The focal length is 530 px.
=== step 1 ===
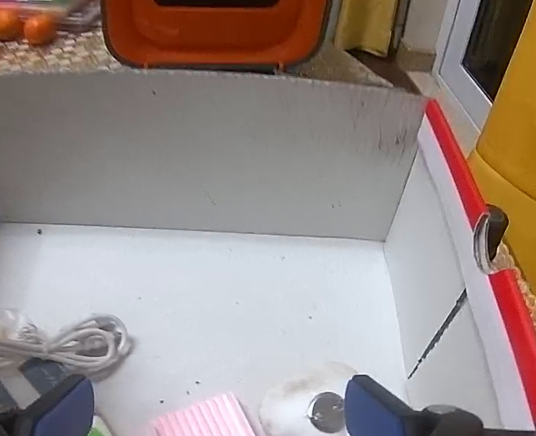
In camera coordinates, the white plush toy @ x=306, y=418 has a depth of 22.3 centimetres.
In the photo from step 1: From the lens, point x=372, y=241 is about 33.9 centimetres away.
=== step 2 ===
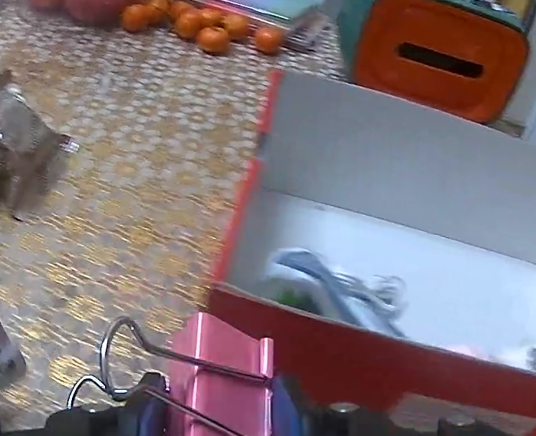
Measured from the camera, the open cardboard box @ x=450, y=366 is 21.6 centimetres away.
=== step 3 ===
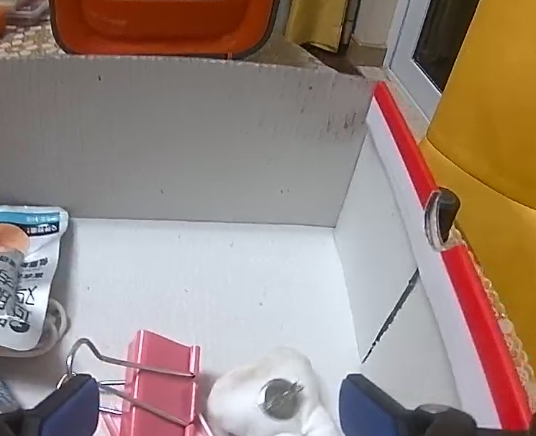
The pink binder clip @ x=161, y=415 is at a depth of 20.7 centimetres.
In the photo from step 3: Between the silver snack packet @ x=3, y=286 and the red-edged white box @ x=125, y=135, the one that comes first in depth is the silver snack packet.
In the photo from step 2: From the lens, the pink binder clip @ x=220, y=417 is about 13.3 centimetres away.
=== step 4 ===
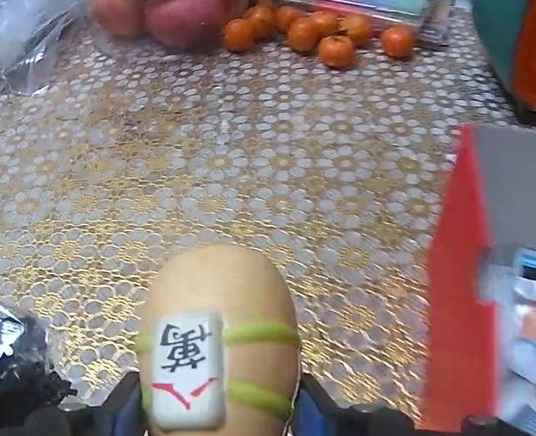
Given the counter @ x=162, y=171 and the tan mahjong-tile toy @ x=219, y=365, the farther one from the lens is the counter.
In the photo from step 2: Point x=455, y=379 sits 22.1 centimetres from the camera.
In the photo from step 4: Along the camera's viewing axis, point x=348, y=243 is 36.0 centimetres out.
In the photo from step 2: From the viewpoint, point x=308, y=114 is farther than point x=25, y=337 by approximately 9.3 centimetres.
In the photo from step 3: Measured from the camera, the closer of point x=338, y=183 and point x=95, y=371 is point x=95, y=371.
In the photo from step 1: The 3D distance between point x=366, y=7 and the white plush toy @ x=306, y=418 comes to 148.2 centimetres.
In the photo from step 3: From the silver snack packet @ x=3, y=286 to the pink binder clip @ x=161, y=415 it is 10.1 centimetres.
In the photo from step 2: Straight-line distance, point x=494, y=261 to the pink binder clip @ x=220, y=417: 36.8 centimetres.
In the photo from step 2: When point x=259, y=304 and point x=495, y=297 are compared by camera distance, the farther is point x=495, y=297.
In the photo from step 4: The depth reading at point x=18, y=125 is 47.8 centimetres.
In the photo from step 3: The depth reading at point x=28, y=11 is 50.1 centimetres.
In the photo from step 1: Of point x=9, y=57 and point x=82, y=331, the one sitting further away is point x=9, y=57.
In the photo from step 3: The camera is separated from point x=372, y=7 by 153.9 centimetres.
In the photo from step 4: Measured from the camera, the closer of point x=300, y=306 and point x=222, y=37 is point x=300, y=306.
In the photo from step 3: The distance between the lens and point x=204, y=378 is 25.3 centimetres.
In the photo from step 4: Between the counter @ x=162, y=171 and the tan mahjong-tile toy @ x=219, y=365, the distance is 31.4 centimetres.
